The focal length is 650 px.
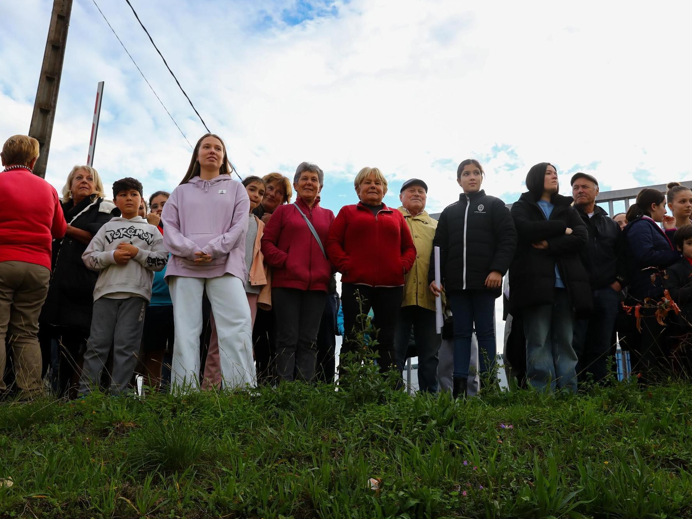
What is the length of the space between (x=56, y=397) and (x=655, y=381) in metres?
4.40

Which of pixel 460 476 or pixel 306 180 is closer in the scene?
pixel 460 476

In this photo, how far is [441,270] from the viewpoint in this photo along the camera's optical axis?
5.85 metres

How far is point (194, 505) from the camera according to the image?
2734mm

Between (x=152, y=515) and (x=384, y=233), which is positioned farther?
(x=384, y=233)

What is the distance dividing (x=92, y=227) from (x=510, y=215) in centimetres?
372

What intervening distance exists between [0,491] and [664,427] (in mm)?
3355

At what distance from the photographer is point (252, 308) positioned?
5697mm

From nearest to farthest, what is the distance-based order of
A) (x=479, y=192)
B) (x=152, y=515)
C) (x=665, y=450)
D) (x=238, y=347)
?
(x=152, y=515)
(x=665, y=450)
(x=238, y=347)
(x=479, y=192)

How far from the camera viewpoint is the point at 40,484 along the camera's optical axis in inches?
114

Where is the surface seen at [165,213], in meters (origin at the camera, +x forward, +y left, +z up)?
(5.25, 1.45, 0.37)

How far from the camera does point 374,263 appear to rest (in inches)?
216

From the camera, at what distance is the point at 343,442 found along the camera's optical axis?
3.30 meters

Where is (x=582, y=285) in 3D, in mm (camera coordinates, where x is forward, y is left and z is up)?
(5279, -1941, -213)

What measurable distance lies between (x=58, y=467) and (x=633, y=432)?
2941 millimetres

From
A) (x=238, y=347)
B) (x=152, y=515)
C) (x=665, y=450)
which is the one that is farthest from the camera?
(x=238, y=347)

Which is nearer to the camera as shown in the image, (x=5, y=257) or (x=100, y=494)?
(x=100, y=494)

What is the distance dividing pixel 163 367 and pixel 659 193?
5163 millimetres

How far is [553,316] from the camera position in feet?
17.7

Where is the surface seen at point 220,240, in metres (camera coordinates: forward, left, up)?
(4.94, 0.95, 0.15)

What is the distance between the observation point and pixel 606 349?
5.73 meters

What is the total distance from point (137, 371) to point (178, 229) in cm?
161

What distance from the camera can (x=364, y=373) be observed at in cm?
388
